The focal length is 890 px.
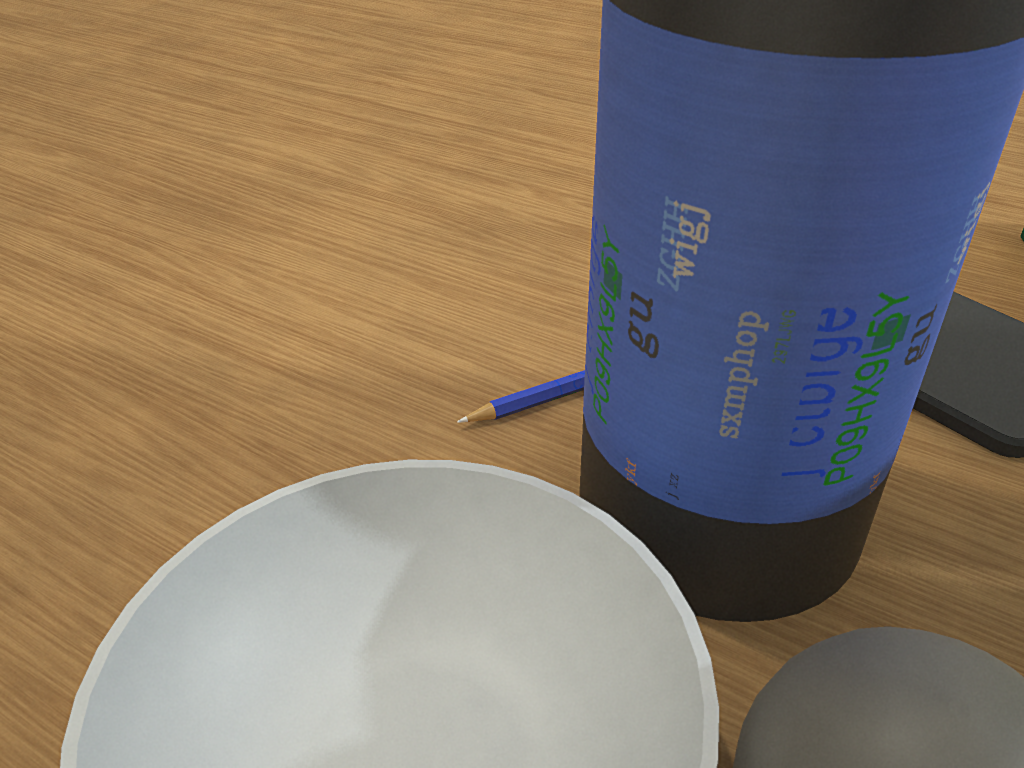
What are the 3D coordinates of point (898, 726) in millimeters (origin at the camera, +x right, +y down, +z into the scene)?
(66, 59, 152)

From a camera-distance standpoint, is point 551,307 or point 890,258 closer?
point 890,258

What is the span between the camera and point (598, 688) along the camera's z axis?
216 mm

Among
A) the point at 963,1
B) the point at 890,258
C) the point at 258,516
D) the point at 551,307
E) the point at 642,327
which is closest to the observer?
the point at 963,1

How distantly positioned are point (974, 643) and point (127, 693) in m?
0.215

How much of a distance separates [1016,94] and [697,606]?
0.482 ft

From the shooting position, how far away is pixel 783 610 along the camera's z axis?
0.245 meters

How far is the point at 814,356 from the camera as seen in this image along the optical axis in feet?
0.621

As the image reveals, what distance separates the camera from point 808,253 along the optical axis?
0.174 meters

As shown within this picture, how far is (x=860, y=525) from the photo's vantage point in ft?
0.780

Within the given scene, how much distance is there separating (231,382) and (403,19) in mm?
459

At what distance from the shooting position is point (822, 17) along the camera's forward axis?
148mm

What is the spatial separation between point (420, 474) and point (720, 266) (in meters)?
0.101

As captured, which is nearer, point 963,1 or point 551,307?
point 963,1

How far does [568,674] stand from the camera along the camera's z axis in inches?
8.79

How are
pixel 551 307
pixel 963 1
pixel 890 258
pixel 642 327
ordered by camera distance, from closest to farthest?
pixel 963 1 → pixel 890 258 → pixel 642 327 → pixel 551 307

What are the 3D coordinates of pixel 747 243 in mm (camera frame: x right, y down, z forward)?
(47, -28, 176)

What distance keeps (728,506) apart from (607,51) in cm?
11.1

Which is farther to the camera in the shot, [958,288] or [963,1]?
[958,288]

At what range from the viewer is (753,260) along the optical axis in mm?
178

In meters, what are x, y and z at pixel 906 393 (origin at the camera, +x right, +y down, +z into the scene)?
(0.094, 0.002, 0.210)

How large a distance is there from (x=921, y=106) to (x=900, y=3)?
20mm

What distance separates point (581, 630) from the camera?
0.226 m
